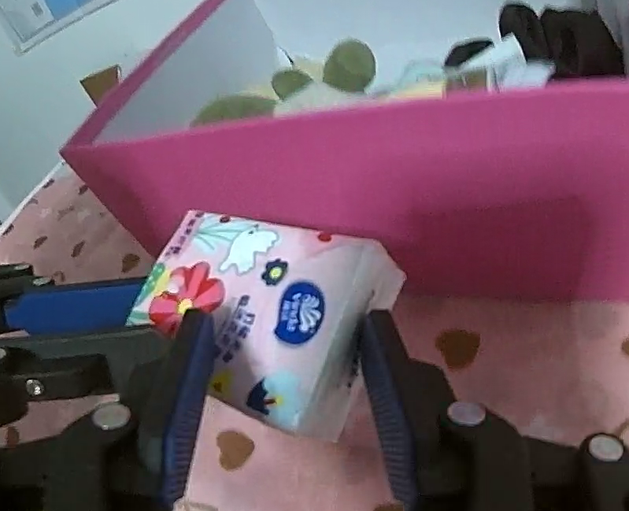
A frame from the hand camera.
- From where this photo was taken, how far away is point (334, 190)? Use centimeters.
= 18.3
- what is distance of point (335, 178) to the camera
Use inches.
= 7.0
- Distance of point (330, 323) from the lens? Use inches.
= 4.5
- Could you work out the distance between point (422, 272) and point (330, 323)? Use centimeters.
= 10.3
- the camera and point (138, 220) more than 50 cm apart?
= no
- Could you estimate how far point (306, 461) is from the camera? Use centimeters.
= 18.5
